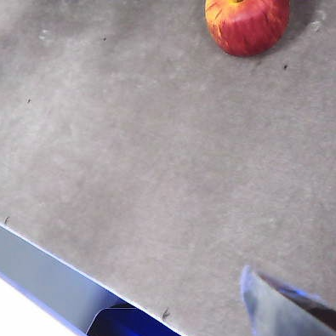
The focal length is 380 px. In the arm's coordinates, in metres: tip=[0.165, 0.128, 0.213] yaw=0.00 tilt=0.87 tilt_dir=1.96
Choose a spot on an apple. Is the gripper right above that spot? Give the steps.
Apple: at (246, 25)
Where the gripper would land: (218, 332)
Gap right in the picture ~ 0.059 m
Gap up in the picture ~ 0.238 m
Picture right, in the arm's axes = (cos(yaw), sin(yaw)) = (cos(0.00), sin(0.00)) = (1.000, 0.000)
Picture up, in the arm's axes = (-sin(yaw), cos(yaw)) = (0.000, 1.000)
Move = gap right * picture right + gap up * picture up = 0.059 * (1.000, 0.000) + 0.238 * (0.000, 1.000) = (0.059, 0.238) m
Target = tip + move = (0.165, 0.128) + (0.059, 0.238) = (0.224, 0.366) m
Length of the move = sqrt(0.059**2 + 0.238**2) = 0.245 m
Lined up (within 0.02 m)? 0.245 >= 0.02, so no
